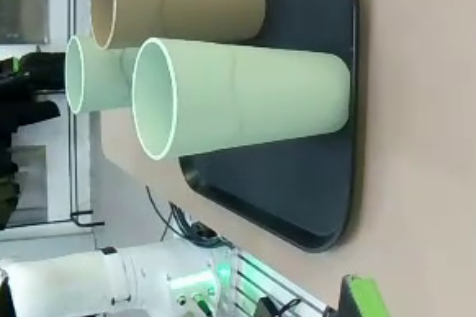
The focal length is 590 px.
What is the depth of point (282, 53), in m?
0.442
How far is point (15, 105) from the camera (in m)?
3.987
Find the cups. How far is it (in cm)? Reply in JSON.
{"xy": [249, 100], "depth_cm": 40.9}
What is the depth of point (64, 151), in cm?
443.1
